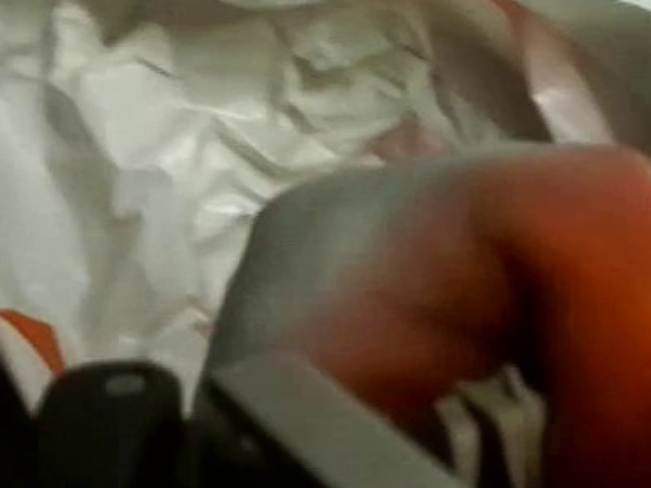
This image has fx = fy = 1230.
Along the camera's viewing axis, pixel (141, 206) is 43.8 centimeters out.
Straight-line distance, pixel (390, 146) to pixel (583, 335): 30.7 centimeters.
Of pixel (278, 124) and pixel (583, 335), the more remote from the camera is pixel (278, 124).
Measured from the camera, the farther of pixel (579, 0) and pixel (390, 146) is pixel (390, 146).
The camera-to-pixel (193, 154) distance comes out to 43.8 centimeters.
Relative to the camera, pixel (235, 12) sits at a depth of 43.3 centimeters.
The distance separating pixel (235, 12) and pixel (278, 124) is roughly 4.3 centimeters.
